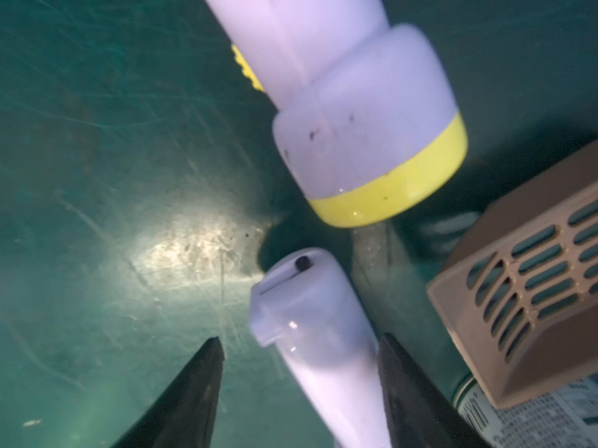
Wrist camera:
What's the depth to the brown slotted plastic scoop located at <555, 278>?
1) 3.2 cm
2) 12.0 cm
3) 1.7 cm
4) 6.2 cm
2
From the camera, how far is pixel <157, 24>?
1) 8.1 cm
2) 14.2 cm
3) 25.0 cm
1
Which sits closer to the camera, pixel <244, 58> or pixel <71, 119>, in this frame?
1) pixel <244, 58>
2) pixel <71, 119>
1
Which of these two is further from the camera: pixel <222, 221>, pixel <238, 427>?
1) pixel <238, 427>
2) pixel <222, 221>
1
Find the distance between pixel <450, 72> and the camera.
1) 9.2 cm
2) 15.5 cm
1
